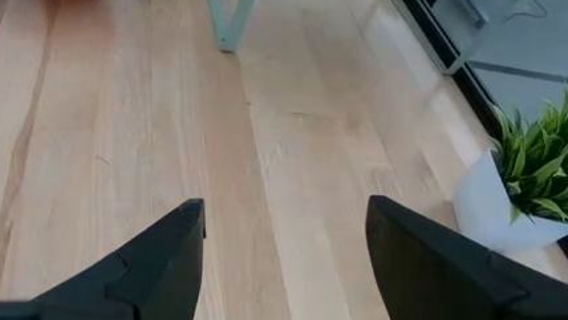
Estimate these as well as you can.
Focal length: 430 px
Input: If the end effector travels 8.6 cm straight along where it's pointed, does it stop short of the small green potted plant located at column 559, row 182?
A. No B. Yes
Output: B. Yes
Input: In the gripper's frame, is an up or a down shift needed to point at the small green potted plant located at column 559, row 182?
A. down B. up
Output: A. down
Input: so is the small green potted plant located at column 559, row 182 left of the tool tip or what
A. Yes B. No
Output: B. No
